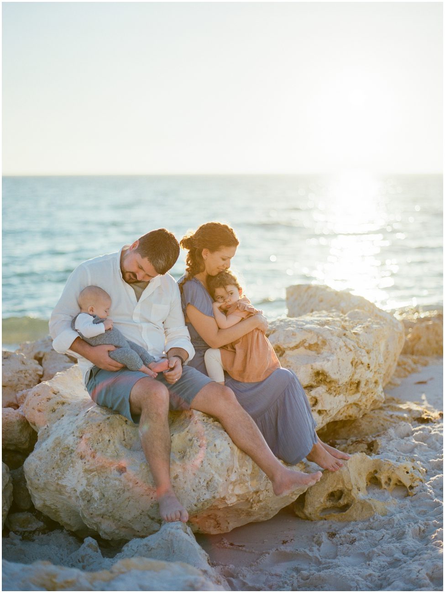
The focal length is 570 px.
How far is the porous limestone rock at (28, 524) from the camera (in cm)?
404.3
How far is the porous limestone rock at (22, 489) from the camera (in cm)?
425.0
